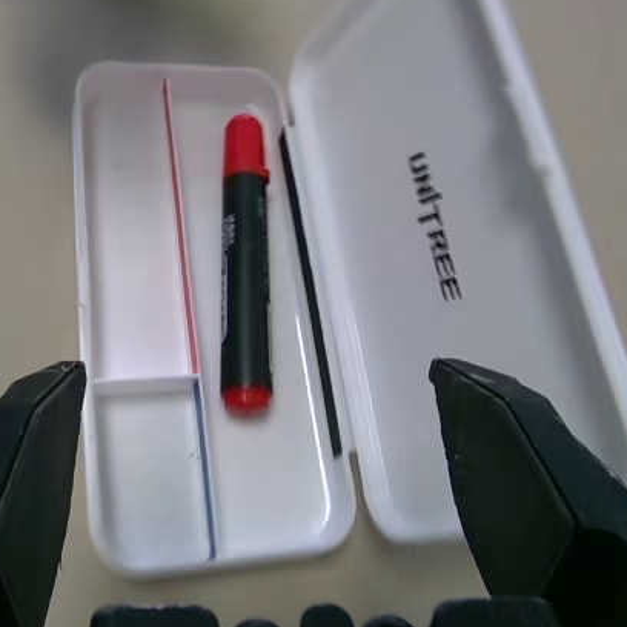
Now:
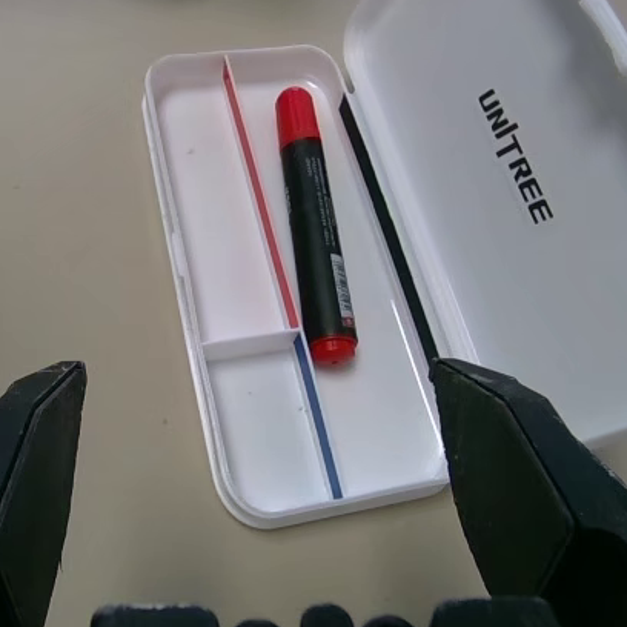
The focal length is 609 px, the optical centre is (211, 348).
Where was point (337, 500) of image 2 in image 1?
[214, 558]
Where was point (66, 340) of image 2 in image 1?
out of view
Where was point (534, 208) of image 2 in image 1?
[444, 283]
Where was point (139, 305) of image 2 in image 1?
[38, 329]
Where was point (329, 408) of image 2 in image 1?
[222, 459]
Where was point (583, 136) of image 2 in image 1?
[497, 221]
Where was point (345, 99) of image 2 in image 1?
[283, 133]
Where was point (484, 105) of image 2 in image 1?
[413, 167]
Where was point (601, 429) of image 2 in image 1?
hidden
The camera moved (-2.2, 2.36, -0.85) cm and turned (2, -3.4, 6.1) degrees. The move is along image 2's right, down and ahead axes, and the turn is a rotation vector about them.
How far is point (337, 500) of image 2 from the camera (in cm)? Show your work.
In image 1: (214, 558)
Lens distortion: small
With the camera's turn undone = (214, 558) rotated by (-2, 3.4, -6.1) degrees = (274, 579)
Shift in y = 579 - 500 = 79 px
Pixels from centre = 579 - 348 = 231 px
Depth = (focal length * move down - pixels from centre * move ahead) / shift = (609 * 2.36 - 231 * (-0.85)) / 79 = (1437.24 - (-196.35)) / 79 = 1633.59 / 79 = 20.7 cm
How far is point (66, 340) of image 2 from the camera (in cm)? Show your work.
In image 1: out of view, so can't triangulate
Depth ~ 22.4 cm
